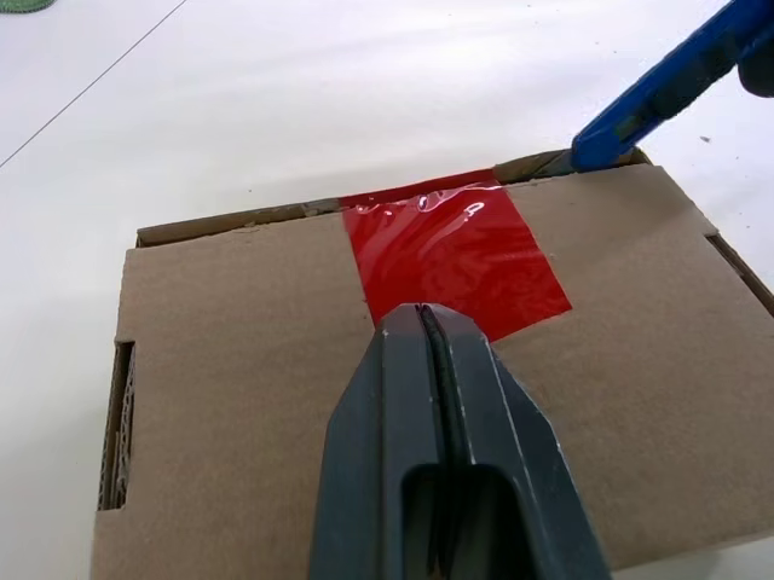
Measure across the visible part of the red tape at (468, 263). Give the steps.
True size ~ 4.7 cm
Opposite edges: (362, 283), (540, 251)
Apparent size = sqrt((540 - 362)**2 + (283 - 251)**2) = 181 px
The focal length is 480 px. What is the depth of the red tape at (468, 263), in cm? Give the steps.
Depth = focal length * true size / apparent size = 480 * 4.7 / 181 = 12.5 cm
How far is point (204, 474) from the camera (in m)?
0.090
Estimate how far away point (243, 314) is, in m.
0.111
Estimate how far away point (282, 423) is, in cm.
9.6
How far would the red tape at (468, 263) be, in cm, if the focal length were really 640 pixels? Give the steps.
Depth = focal length * true size / apparent size = 640 * 4.7 / 181 = 16.6 cm
